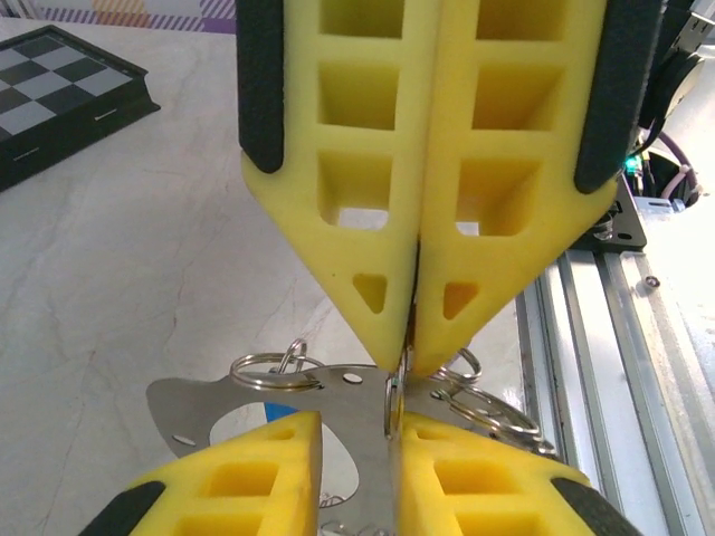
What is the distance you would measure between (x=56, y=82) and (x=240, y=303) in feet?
1.042

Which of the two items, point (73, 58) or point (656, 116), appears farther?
point (73, 58)

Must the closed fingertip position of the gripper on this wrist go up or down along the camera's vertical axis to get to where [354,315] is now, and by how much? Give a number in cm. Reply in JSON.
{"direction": "up", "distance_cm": 2.8}

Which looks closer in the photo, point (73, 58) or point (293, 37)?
point (293, 37)

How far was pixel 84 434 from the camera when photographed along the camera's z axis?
0.253m

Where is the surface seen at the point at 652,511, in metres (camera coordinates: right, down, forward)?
(0.160, 0.128, 0.230)

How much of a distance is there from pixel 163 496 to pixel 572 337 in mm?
294

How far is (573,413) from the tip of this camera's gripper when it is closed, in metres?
0.222

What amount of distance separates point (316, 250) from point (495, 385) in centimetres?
24.5

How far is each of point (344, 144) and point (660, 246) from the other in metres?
0.382

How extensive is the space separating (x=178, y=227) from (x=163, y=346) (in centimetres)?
11.2

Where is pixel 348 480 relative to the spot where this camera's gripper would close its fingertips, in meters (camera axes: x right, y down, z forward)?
(-0.003, 0.081, 0.146)

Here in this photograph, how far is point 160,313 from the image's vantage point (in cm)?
30.7

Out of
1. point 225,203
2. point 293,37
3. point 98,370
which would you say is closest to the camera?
point 293,37

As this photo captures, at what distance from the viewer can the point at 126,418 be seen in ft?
0.852

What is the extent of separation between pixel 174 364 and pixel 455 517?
0.261 m

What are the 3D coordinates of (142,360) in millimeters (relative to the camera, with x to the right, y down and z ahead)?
(-136, 59, 284)

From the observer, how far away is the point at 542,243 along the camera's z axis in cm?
5.9

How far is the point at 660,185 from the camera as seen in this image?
0.397 meters

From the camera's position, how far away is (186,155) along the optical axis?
0.420m

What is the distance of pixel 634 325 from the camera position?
0.301m

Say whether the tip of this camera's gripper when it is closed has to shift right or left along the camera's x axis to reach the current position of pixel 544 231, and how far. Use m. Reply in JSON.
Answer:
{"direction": "right", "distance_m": 0.025}

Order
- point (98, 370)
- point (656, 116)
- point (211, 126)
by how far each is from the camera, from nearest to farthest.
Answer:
point (98, 370) < point (656, 116) < point (211, 126)

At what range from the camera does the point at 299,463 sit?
0.070 metres

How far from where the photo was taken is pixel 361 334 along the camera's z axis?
6.6 cm

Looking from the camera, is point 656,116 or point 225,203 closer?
point 656,116

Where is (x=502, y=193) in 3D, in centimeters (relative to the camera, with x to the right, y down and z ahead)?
(2.3, -1.2, 6.7)
